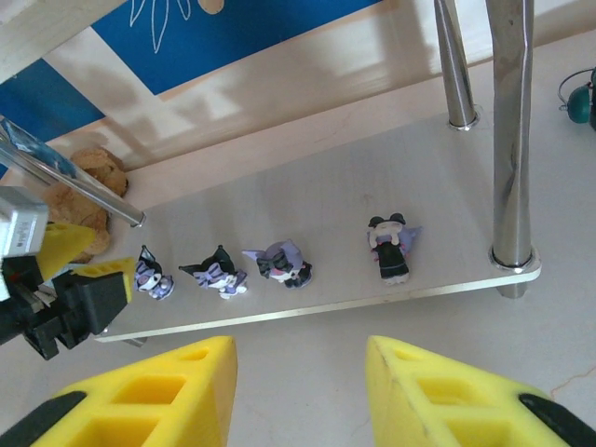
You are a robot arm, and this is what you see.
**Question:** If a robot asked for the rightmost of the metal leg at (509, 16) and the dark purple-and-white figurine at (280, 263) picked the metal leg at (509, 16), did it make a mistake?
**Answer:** no

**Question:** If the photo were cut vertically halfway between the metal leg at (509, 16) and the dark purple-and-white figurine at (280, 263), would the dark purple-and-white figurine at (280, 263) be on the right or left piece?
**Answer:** left

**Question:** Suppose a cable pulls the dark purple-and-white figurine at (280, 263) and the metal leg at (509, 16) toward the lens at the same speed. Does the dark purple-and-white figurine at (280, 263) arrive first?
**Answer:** no

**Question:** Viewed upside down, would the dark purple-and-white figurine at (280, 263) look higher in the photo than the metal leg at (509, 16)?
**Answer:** yes

